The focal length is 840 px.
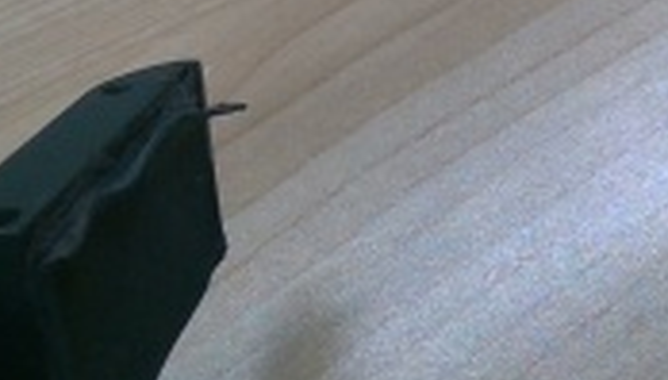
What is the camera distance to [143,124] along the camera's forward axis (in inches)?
3.64

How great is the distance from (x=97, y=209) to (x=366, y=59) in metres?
0.076

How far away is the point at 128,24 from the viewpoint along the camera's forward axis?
0.158 meters

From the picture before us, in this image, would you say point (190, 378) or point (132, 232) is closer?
point (132, 232)

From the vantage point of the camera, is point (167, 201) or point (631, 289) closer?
point (167, 201)

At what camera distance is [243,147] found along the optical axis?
5.62 inches

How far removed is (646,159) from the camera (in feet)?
0.424

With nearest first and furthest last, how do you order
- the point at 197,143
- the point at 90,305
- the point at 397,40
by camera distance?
the point at 90,305, the point at 197,143, the point at 397,40

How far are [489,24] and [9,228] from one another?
0.096 m

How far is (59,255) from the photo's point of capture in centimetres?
7.4

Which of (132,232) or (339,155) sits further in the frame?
(339,155)

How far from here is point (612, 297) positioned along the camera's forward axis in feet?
0.397

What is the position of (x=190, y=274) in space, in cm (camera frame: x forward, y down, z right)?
(10.1, 0.9, -1.6)

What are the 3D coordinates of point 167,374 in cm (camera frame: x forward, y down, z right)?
(12.8, 2.6, -2.3)

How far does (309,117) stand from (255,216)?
0.019 metres

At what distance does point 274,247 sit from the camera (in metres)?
0.134

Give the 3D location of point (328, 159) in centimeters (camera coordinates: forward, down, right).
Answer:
(13.9, -0.5, 0.0)

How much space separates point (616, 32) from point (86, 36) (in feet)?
0.312

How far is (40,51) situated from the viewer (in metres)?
0.158

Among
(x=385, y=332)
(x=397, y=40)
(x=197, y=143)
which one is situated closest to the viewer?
(x=197, y=143)

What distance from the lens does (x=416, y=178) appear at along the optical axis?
0.135 metres

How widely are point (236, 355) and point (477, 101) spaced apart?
0.182ft

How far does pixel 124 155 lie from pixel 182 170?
0.43 inches
